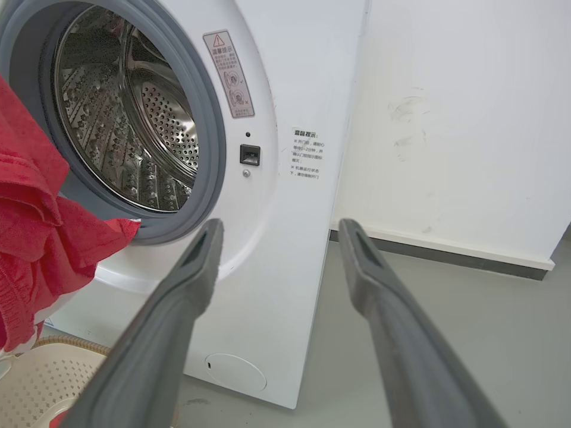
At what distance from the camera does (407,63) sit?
0.742 m

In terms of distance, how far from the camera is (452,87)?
0.743m

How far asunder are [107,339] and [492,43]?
41.98 inches

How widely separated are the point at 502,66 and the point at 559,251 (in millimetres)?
771

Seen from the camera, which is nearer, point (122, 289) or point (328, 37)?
point (328, 37)

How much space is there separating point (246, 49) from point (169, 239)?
273 millimetres

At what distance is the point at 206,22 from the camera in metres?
0.270

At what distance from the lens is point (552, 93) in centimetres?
69.5

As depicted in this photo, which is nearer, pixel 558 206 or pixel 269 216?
pixel 269 216

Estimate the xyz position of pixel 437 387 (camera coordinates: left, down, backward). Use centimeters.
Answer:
(-3.0, 3.4, -5.8)

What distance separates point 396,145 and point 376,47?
0.265 meters

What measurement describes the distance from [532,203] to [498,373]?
1.558 feet

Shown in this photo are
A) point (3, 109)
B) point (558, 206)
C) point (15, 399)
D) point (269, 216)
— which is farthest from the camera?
point (558, 206)

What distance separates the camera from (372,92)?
0.796 metres

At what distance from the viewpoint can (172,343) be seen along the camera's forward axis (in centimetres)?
6.7

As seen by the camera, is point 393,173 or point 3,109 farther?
point 393,173

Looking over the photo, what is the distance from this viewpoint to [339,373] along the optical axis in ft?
2.034

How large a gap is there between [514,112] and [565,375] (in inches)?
24.43

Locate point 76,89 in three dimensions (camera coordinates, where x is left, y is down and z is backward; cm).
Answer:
(35.5, -21.2, -47.6)

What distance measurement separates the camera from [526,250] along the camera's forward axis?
0.885 m

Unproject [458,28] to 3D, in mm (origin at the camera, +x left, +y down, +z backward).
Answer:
(-406, -436, -680)

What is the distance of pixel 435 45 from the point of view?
0.708 meters

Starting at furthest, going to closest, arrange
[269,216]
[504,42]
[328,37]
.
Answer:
1. [504,42]
2. [269,216]
3. [328,37]
